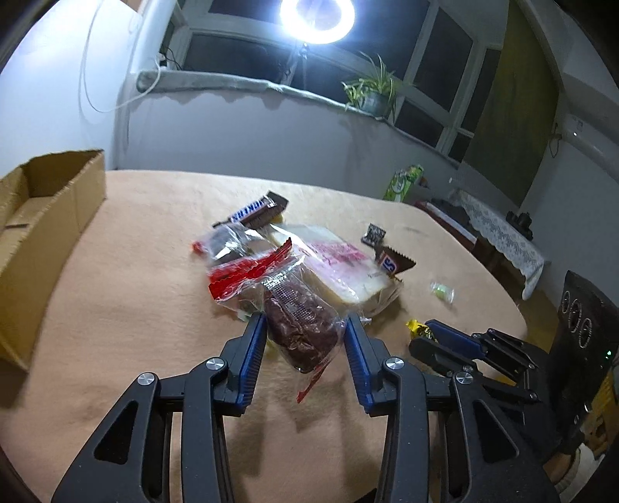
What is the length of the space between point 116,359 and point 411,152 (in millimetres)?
1174

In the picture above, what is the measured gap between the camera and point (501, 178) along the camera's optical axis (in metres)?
1.120

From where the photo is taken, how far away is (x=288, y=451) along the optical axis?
0.325 feet

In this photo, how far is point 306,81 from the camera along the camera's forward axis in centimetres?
68.8

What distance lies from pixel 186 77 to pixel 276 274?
0.746 meters

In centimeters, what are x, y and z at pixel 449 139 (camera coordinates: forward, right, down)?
(180.8, 141.4, -115.4)

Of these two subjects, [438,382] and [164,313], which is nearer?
[438,382]

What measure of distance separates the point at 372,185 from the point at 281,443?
1.053 m

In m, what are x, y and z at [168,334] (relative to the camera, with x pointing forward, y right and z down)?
(0.133, -0.090, 0.051)

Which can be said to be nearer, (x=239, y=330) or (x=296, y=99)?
(x=239, y=330)

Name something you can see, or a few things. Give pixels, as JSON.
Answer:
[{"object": "open cardboard box", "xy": [47, 201]}]

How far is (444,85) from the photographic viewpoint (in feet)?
4.707

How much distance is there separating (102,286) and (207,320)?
96 mm

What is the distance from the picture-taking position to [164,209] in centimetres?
24.3

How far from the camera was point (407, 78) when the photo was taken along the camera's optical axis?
136.0 centimetres

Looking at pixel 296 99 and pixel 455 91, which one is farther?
pixel 455 91

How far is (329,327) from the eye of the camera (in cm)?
11.2

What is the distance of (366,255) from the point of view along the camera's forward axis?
0.741 ft
